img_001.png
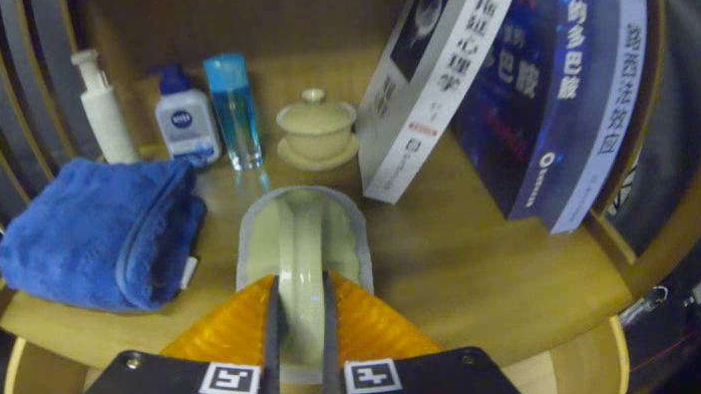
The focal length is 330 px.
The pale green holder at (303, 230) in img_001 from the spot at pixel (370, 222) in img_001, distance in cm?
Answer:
The distance is about 13.8 centimetres.
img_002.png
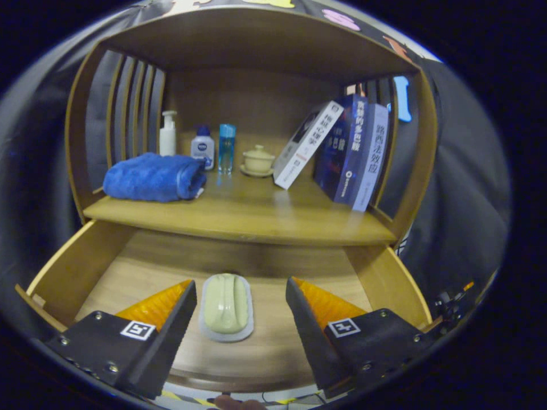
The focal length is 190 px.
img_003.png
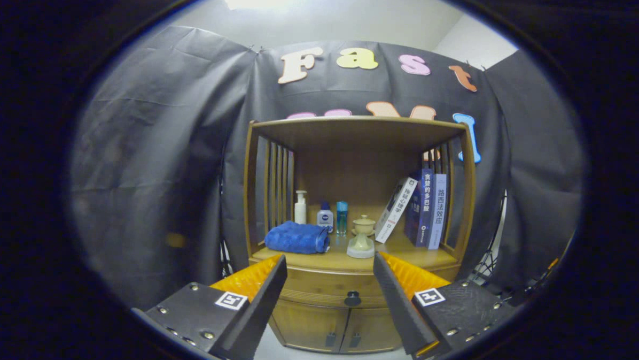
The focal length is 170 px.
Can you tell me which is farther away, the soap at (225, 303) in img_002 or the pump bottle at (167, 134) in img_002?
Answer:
The pump bottle, I'd say.
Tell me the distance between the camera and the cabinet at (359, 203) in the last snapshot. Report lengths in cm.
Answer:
68.8 centimetres or so.
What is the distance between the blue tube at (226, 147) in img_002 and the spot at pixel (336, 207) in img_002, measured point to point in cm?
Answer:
About 29.7 centimetres.
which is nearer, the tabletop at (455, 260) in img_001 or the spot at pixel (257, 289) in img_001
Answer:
That's the spot at pixel (257, 289) in img_001.
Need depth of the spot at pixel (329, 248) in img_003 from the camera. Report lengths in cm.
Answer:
Close to 47.3 centimetres.
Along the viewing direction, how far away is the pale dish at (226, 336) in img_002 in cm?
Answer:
The camera is 17.2 centimetres from the pale dish at (226, 336) in img_002.
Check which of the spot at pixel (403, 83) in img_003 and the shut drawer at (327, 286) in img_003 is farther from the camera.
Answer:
The spot at pixel (403, 83) in img_003, I'd say.
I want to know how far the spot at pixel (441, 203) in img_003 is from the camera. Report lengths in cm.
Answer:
Estimated at 39.6 centimetres.
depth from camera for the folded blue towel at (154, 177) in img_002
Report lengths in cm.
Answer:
It's 23.7 centimetres away.
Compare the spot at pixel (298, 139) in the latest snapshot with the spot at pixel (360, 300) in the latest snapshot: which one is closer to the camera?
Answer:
The spot at pixel (360, 300) in the latest snapshot is the nearer one.
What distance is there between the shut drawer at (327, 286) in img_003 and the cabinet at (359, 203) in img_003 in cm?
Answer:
I'd say 42.2 centimetres.
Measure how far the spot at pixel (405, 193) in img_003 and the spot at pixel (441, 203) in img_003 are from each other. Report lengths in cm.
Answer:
Somewhere around 12.3 centimetres.
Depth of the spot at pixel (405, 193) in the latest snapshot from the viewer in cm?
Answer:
Roughly 49.1 centimetres from the viewpoint.
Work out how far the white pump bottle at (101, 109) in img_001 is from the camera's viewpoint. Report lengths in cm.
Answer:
About 26.7 centimetres from the camera.
